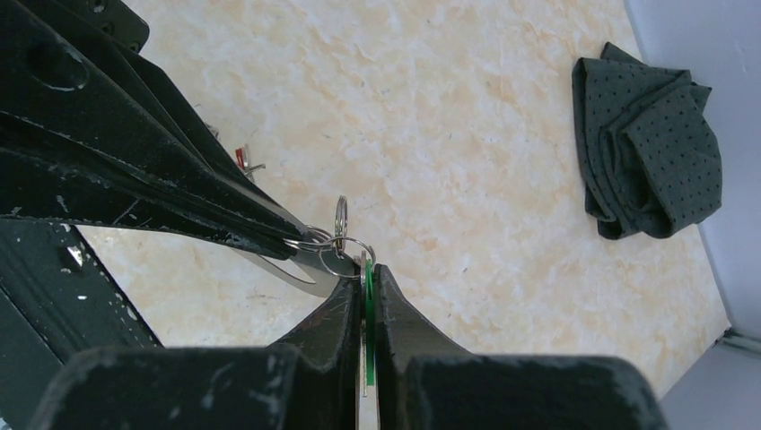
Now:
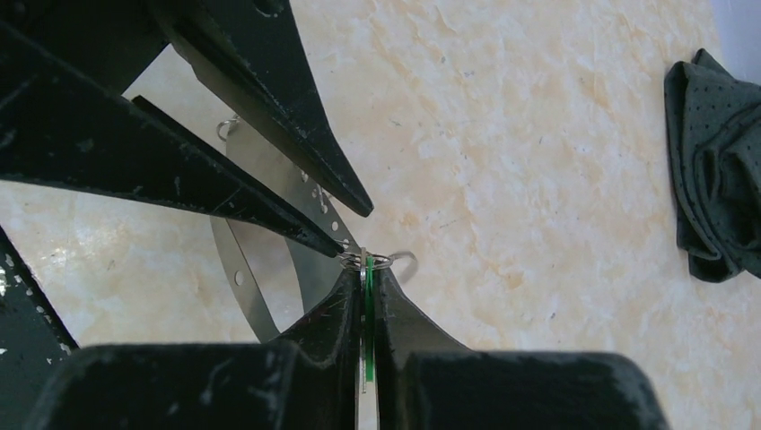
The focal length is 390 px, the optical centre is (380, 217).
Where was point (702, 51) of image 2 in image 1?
[608, 44]
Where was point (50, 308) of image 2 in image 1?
[107, 272]
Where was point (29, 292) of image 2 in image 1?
[95, 263]
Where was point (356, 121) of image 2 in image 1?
[296, 138]
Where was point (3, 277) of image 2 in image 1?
[80, 255]
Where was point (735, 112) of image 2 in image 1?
[637, 95]
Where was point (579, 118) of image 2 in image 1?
[486, 115]
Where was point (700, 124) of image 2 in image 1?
[602, 109]
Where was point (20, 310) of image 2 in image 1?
[91, 274]
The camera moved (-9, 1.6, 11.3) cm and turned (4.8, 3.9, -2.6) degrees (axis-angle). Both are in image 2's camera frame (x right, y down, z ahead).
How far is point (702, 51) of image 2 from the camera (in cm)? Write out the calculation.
Match in image 1: (608, 44)
Lens distortion: small
Without the rotation = (608, 44) rotated by (-4.8, -3.9, 2.6) degrees = (574, 96)
Parallax in x = 574 - 702 = -128 px
Pixels from centre = 574 - 380 = 194 px
Depth = (focal length * move right - pixels from centre * move ahead) / parallax = (390 * (-9) - 194 * 11.3) / (-128) = (-3510 - 2192.2) / (-128) = -5702.2 / (-128) = 44.5 cm
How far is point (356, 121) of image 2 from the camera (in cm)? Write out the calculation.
Match in image 1: (296, 138)
Lens distortion: small
Without the rotation = (296, 138) rotated by (-4.8, -3.9, 2.6) degrees = (272, 166)
Parallax in x = 272 - 356 = -84 px
Pixels from centre = 272 - 380 = -108 px
Depth = (focal length * move right - pixels from centre * move ahead) / parallax = (390 * (-9) - (-108) * 11.3) / (-84) = (-3510 - (-1220.4)) / (-84) = -2289.6 / (-84) = 27.3 cm
